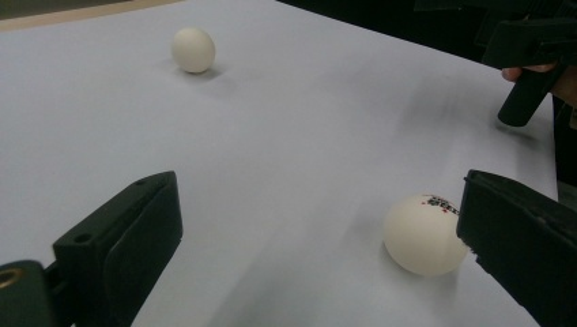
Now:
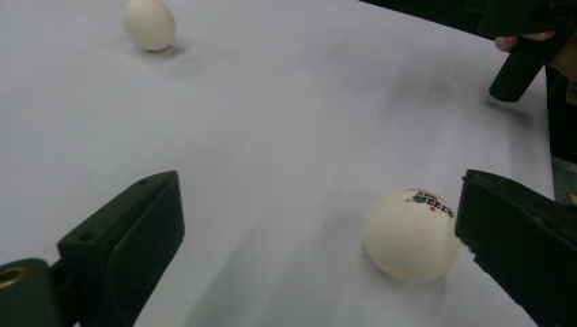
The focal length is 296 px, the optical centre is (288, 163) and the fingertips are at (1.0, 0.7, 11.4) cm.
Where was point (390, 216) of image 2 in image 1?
[408, 217]
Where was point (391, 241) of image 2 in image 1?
[409, 238]
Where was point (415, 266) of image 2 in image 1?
[430, 260]
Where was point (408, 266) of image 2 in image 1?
[424, 260]
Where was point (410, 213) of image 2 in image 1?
[425, 214]
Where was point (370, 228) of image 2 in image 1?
[390, 228]
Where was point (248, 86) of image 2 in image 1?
[277, 105]
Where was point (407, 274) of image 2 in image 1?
[423, 269]
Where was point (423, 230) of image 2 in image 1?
[437, 229]
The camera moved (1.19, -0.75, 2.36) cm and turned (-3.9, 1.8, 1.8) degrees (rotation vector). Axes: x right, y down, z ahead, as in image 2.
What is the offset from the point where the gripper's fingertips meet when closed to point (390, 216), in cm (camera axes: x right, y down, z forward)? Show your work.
In image 1: (408, 217)
Lens distortion: small
Without the rotation = (408, 217) rotated by (3.9, -1.8, -1.8) degrees = (398, 192)
Parallax in y = 192 - 216 = -24 px
Pixels from centre = 192 - 163 = 29 px
Depth = (focal length * move down - pixels from centre * move ahead) / parallax = (296 * (-0.75) - 29 * 2.36) / (-24) = (-222 - 68.44) / (-24) = -290.44 / (-24) = 12.1 cm
Right of the camera = (x - centre x) * depth / focal length = (390 - 288) * 12.1 / 296 = 4.2 cm
Down from the camera = (y - centre y) * depth / focal length = (216 - 163) * 12.1 / 296 = 2.2 cm
From the fingertips = (right, down, depth) - fingertips = (4.2, 2.2, 12.1) - (1.0, 0.7, 11.4) = (3.2, 1.5, 0.7) cm
Is that point where the fingertips would close? maybe
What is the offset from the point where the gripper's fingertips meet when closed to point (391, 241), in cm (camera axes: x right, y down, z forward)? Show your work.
In image 1: (409, 238)
Lens distortion: small
Without the rotation = (409, 238) rotated by (3.9, -1.8, -1.8) degrees = (399, 213)
Parallax in y = 213 - 241 = -28 px
Pixels from centre = 213 - 163 = 50 px
Depth = (focal length * move down - pixels from centre * move ahead) / parallax = (296 * (-0.75) - 50 * 2.36) / (-28) = (-222 - 118) / (-28) = -340 / (-28) = 12.1 cm
Right of the camera = (x - centre x) * depth / focal length = (391 - 288) * 12.1 / 296 = 4.2 cm
Down from the camera = (y - centre y) * depth / focal length = (241 - 163) * 12.1 / 296 = 3.2 cm
From the fingertips = (right, down, depth) - fingertips = (4.2, 3.2, 12.1) - (1.0, 0.7, 11.4) = (3.2, 2.5, 0.7) cm
Is that point where the fingertips would close? no
